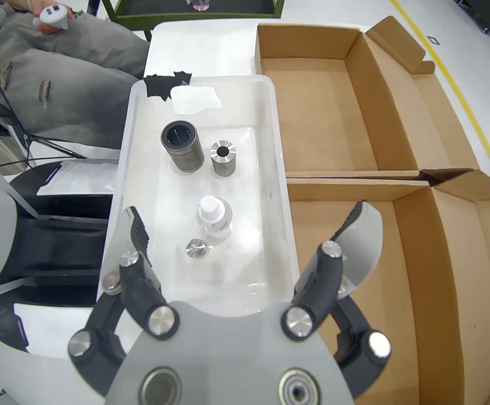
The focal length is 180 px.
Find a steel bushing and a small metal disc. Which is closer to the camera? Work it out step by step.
Steel bushing: pixel (223, 158), depth ≈ 26.5 cm
Small metal disc: pixel (195, 247), depth ≈ 23.0 cm
Comparison: 23.0 < 26.5
Closer to the camera: small metal disc
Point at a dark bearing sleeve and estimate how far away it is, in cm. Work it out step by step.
Position in the image: (181, 146)
Edge pixels: (170, 122), (198, 168)
Span in pixels = sqrt((198 - 170)^2 + (168 - 122)^2) = 54 px
Actual span ≈ 7.9 cm
Depth = focal length * actual span / span in pixels = 180 * 7.9 / 54 = 26.3 cm
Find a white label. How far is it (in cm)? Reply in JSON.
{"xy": [195, 100], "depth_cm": 28.0}
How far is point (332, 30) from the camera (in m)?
0.337
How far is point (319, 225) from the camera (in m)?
0.283
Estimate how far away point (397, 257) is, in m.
0.269
